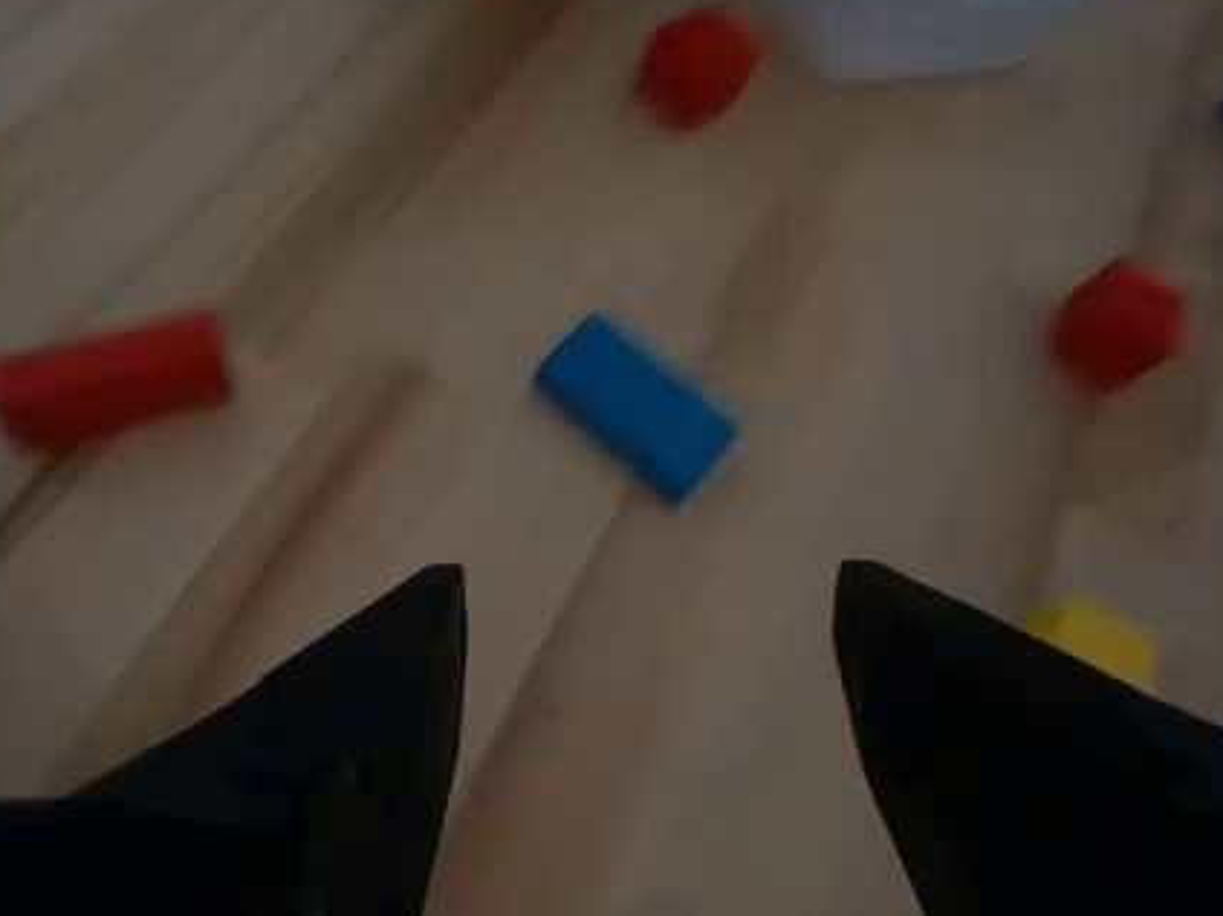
**Determine the length of the blue block at 631,397.**
Roughly 6.0 centimeters.

**What's the z-distance of the red cube at 1120,333 from the camera?**
Roughly 33.2 centimeters.

**Give your best guess for how wide the blue block at 631,397 is.**
Roughly 3.3 centimeters.

